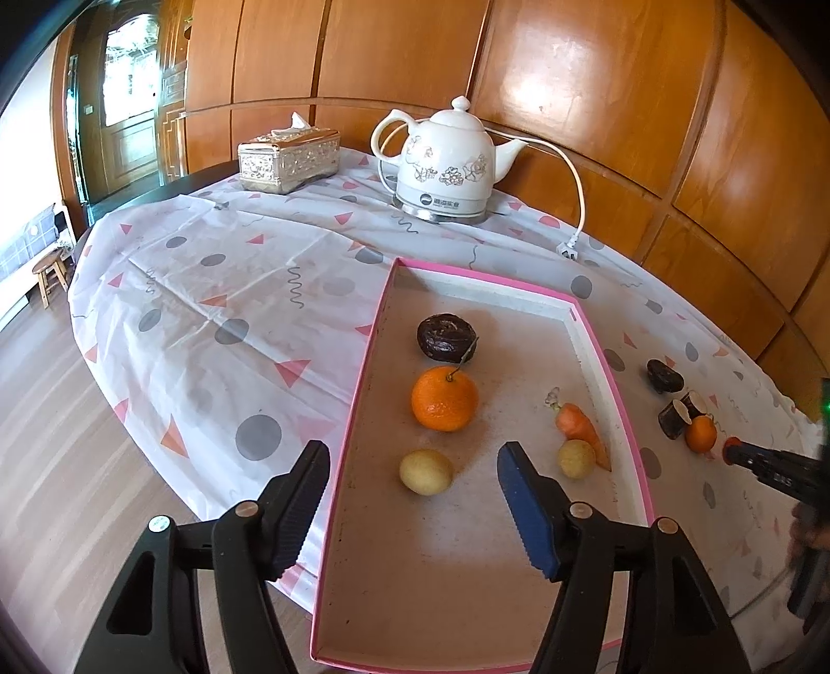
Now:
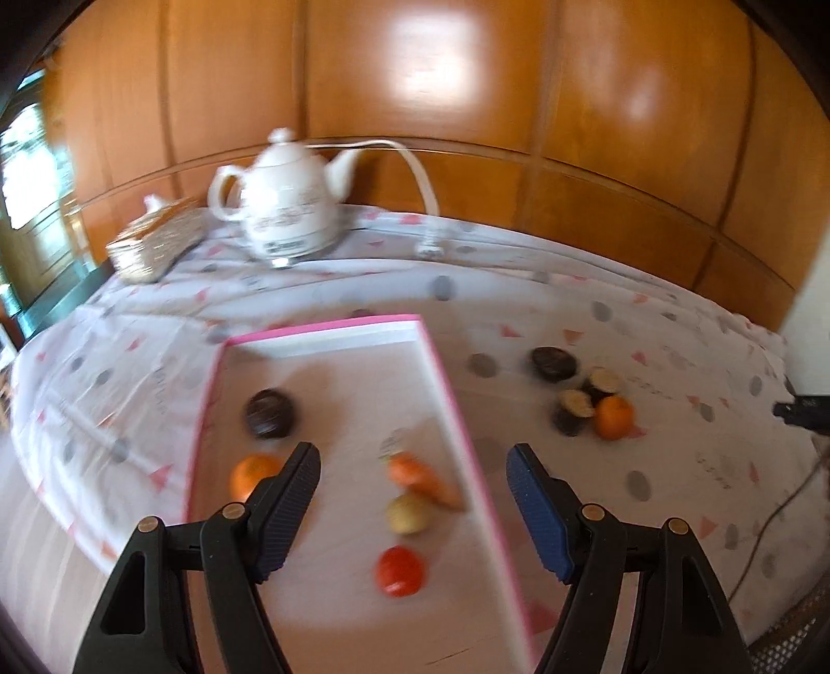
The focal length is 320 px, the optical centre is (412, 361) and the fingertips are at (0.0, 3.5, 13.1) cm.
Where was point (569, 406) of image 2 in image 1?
[677, 411]
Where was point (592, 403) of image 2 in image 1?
[690, 416]
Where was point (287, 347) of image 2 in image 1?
[452, 286]
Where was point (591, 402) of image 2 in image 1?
[690, 415]
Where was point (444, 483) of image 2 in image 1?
[600, 441]
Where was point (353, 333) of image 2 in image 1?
[516, 295]
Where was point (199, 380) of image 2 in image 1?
[348, 290]
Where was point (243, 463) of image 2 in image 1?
[429, 373]
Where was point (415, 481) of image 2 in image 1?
[583, 432]
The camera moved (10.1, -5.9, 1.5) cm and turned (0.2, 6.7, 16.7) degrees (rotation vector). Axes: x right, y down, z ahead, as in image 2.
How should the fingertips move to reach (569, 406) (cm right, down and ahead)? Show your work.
Same point in image 1: (677, 411)
Lens distortion: too large to triangulate
Estimated depth ≈ 23.8 cm
Right of the camera ≈ 12.8 cm
Down from the camera ≈ 3.7 cm
Offset = (right, down, depth) - fingertips = (12.8, 3.7, 23.8) - (0.0, 3.5, 13.1) = (12.8, 0.2, 10.7) cm
Would the fingertips close on that exact spot? no
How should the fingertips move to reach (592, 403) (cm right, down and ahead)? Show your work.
Same point in image 1: (690, 416)
Lens distortion: too large to triangulate
Estimated depth ≈ 26.1 cm
Right of the camera ≈ 16.6 cm
Down from the camera ≈ 3.9 cm
Offset = (right, down, depth) - fingertips = (16.6, 3.9, 26.1) - (0.0, 3.5, 13.1) = (16.6, 0.4, 13.0) cm
Would the fingertips close on that exact spot? no
